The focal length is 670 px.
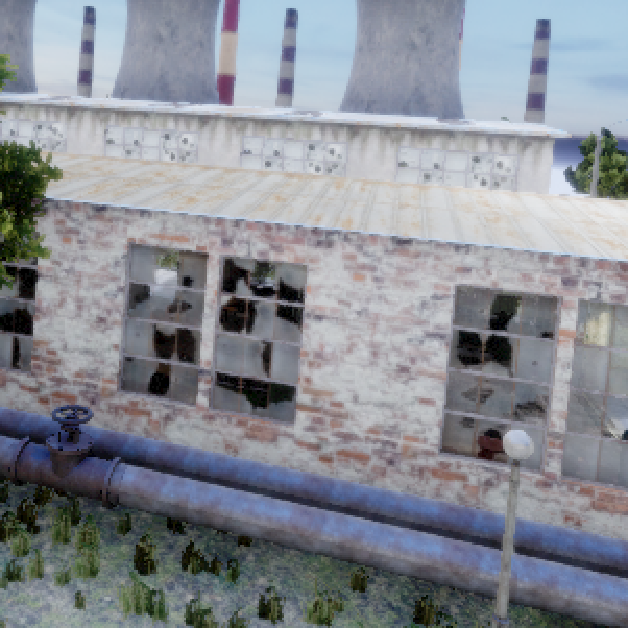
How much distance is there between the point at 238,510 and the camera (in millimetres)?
10392

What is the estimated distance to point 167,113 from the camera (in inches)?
1360

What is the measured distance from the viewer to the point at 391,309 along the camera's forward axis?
42.1ft

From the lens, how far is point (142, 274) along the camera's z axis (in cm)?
1648

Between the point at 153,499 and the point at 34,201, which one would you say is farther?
the point at 34,201

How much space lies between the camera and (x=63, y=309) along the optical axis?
13689 mm

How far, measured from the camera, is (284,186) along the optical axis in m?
16.2

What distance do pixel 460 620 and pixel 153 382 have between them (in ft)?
29.6

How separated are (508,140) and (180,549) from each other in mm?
27260

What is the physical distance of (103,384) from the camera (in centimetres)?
1393

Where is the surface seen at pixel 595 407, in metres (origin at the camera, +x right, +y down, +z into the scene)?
(7.35, 2.23, 20.54)

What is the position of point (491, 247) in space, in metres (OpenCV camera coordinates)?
(2.93, -1.25, 12.08)

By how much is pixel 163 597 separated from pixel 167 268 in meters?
24.1

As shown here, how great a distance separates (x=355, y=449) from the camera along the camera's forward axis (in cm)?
1351

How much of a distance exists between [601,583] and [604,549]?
3.25 feet

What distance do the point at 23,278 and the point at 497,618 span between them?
22012 mm

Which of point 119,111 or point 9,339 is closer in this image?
point 9,339

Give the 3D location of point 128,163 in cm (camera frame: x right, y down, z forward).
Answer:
(-527, -423, 1796)

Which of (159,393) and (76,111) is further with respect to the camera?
(76,111)

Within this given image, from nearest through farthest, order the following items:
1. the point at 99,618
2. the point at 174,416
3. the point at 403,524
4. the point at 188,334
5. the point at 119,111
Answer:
1. the point at 99,618
2. the point at 403,524
3. the point at 174,416
4. the point at 188,334
5. the point at 119,111

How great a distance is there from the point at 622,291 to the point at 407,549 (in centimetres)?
565

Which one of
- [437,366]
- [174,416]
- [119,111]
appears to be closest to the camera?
[437,366]

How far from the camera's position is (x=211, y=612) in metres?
9.74
